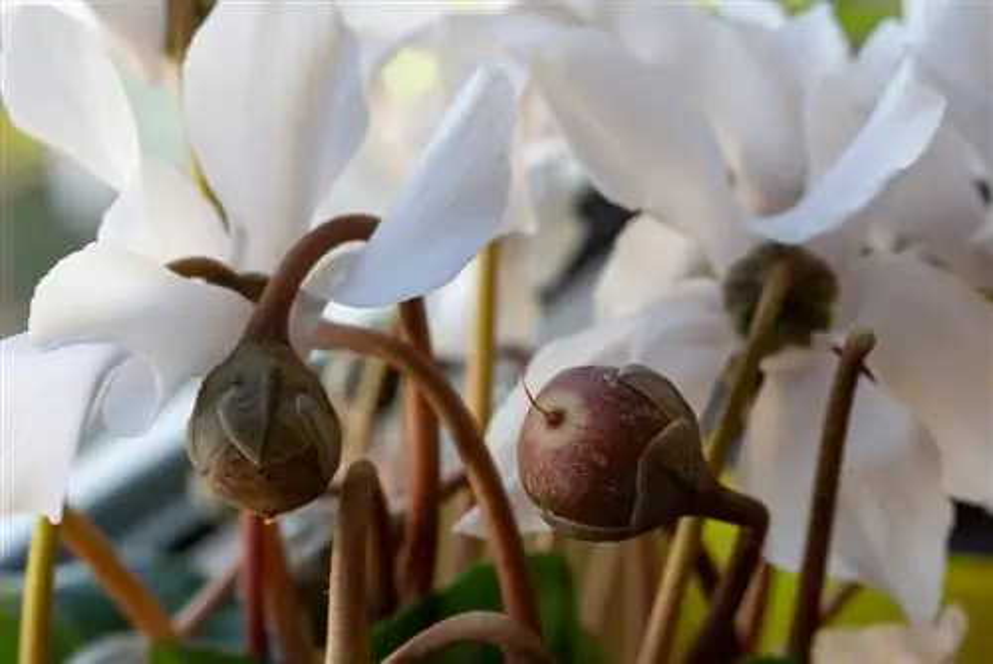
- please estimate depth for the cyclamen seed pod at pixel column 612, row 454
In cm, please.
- Approx. 14.4 cm
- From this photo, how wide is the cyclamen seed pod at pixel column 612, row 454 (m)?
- Approx. 0.009 m
